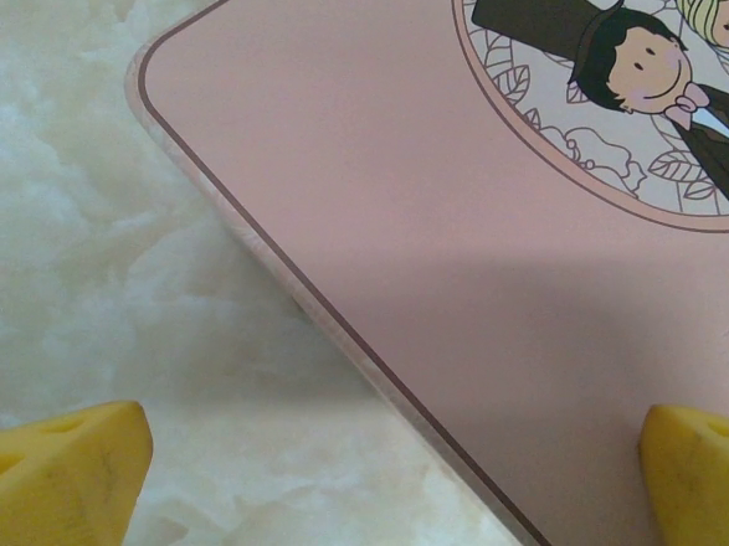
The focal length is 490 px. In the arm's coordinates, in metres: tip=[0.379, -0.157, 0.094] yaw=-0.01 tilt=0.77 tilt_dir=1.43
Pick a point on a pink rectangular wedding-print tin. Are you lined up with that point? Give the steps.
Pink rectangular wedding-print tin: pixel (509, 164)
Spot straight below the gripper: (393, 430)
Error right in the image: about 0.024 m
Error up in the image: about 0.055 m
Image right, in the arm's axes = (cos(yaw), sin(yaw)) = (cos(-0.01), sin(-0.01)) = (1.000, -0.010)
Image up, in the arm's axes = (-sin(yaw), cos(yaw)) = (0.010, 1.000)
Move = error right * image right + error up * image up = 0.024 * (1.000, -0.010) + 0.055 * (0.010, 1.000) = (0.025, 0.055) m
New position = tip + move = (0.379, -0.157) + (0.025, 0.055) = (0.404, -0.102) m
Length of the move = sqrt(0.025^2 + 0.055^2) = 0.060 m
Lined up (within 0.02 m)? 0.060 >= 0.02, so no
